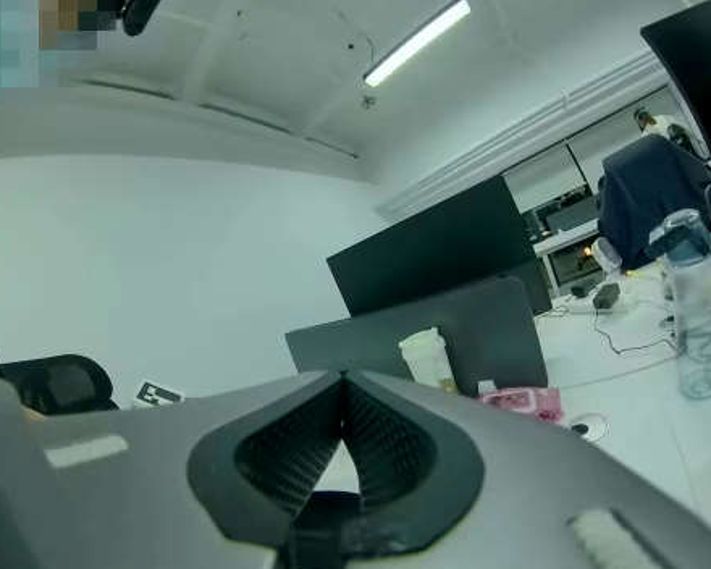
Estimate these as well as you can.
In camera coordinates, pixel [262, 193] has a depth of 2.1 metres.
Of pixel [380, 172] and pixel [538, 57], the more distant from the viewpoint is pixel [380, 172].
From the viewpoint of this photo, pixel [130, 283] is 1.2 metres away.
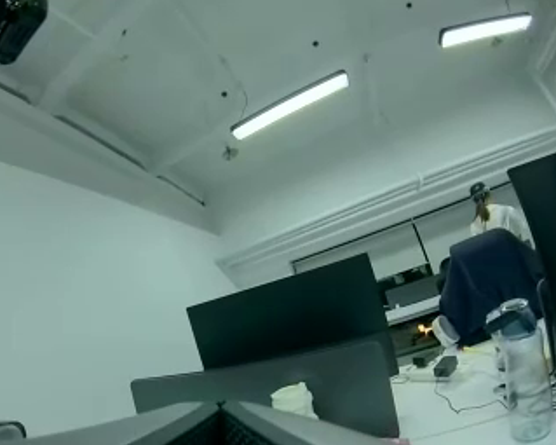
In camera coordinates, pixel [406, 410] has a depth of 0.6 metres.
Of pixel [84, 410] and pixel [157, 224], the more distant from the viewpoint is pixel [157, 224].
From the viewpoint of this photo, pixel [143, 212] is 2.6 metres away.
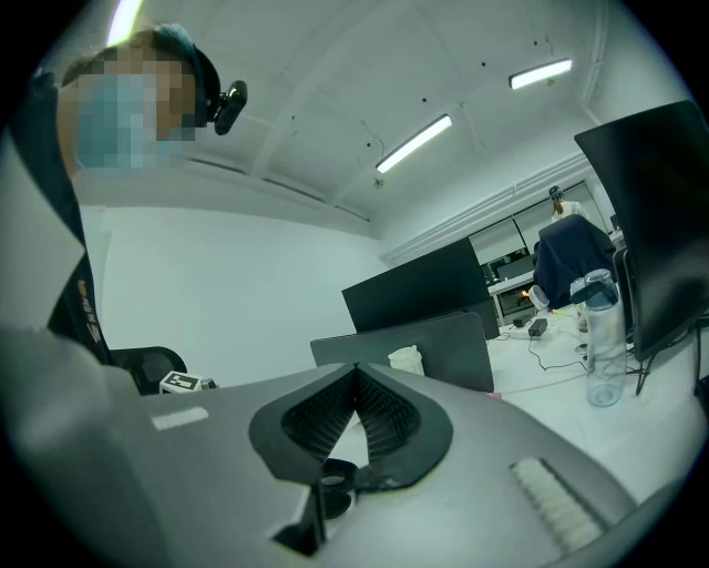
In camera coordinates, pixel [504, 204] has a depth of 2.0 metres.
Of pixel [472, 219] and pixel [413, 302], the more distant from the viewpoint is pixel [472, 219].
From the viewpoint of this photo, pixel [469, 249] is 0.5 metres away.
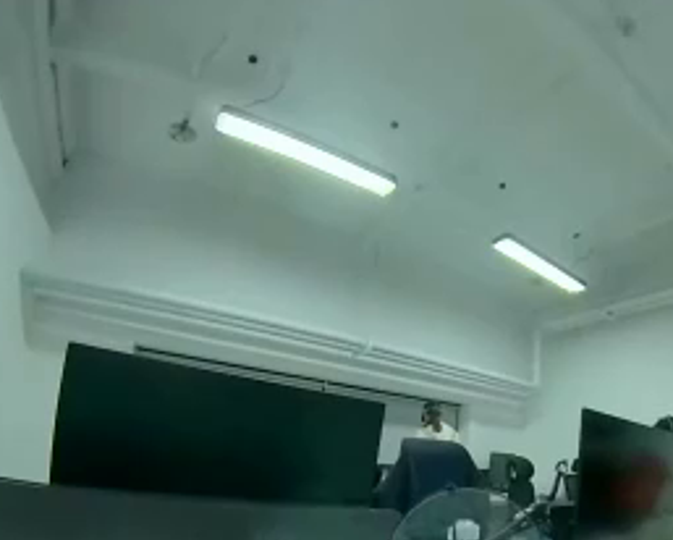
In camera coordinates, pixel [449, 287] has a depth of 4.1 metres.
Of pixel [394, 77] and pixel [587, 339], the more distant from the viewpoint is pixel [587, 339].
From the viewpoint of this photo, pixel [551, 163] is 2.8 metres away.
